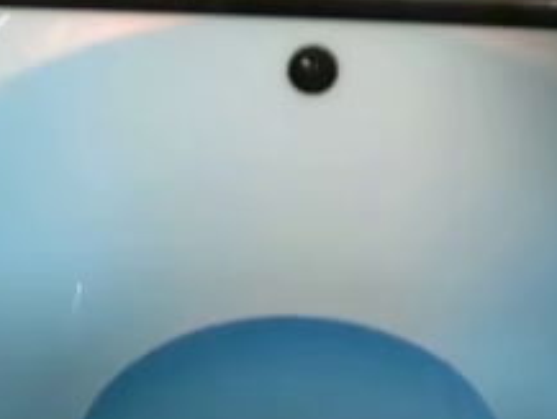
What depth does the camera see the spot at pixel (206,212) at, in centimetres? About 6.4 cm.
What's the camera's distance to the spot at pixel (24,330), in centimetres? About 6.9 cm.
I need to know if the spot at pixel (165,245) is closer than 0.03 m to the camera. Nope.
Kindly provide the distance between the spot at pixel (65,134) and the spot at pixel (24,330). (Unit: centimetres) About 1.8 cm.
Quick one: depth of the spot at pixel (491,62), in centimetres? About 5.8 cm.
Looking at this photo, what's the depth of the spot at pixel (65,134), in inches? About 2.4 in.
